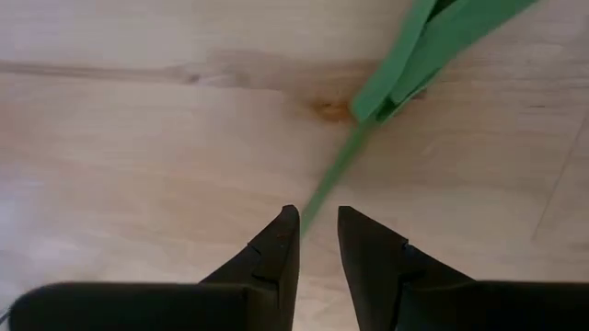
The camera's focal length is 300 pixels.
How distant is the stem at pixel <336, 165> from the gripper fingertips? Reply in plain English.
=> Straight-line range from the fingertips to the stem at pixel <336, 165>: 2.4 cm.
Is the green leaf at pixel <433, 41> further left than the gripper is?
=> No.
